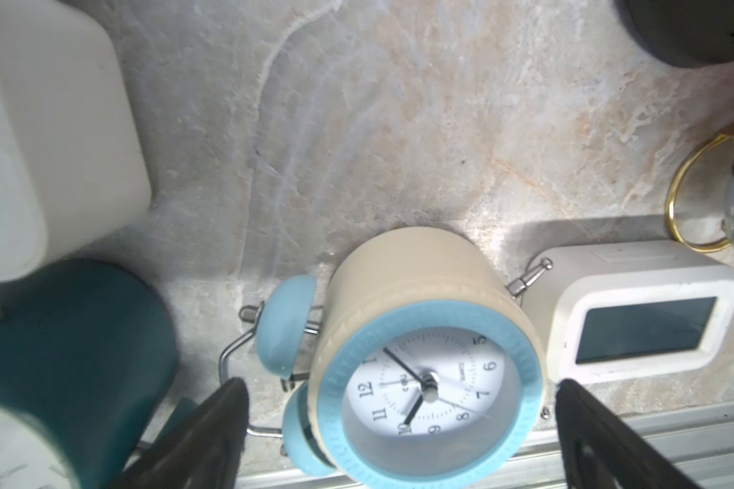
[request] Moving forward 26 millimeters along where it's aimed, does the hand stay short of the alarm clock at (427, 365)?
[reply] No
